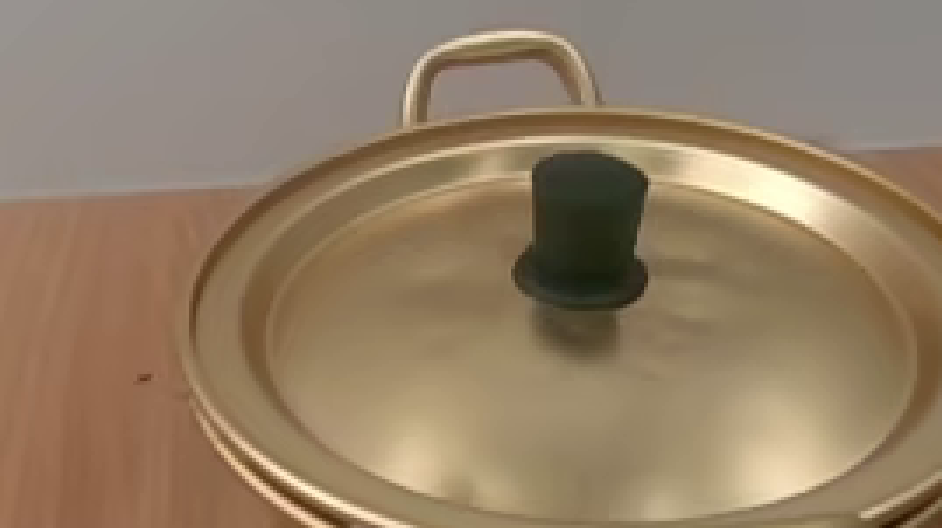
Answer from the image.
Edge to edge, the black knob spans 0.8 inches.
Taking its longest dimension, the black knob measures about 1.2 inches.
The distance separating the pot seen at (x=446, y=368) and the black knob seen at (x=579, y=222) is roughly 1.5 inches.
